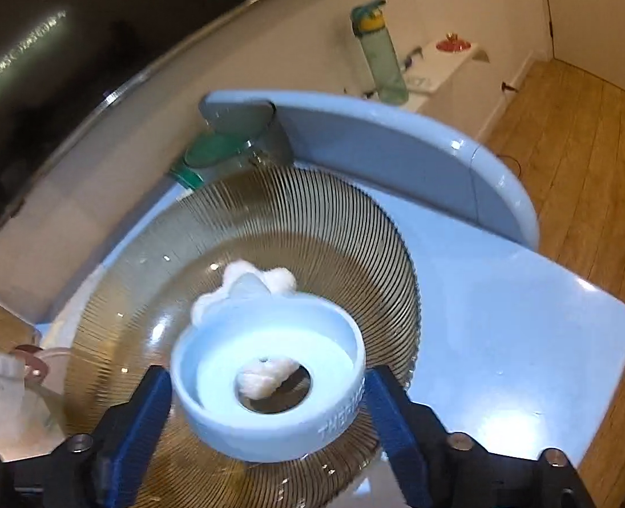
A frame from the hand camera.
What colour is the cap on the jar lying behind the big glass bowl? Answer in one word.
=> Green
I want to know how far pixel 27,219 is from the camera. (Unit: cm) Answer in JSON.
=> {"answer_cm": 37.4}
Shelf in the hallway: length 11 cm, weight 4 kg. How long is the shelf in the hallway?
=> 11 cm
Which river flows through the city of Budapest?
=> The Danube flows through Budapest.
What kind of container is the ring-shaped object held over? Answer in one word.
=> Bowl
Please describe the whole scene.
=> A gripper is holding a round plastic piece with a hole in it above a ribbed, tinted vessel on a smooth tabletop. A fluffy white item sits beneath it, and a clear jar lies close by. Behind are a dark screen, a drink bottle near a small ledge, and a wooden floor.
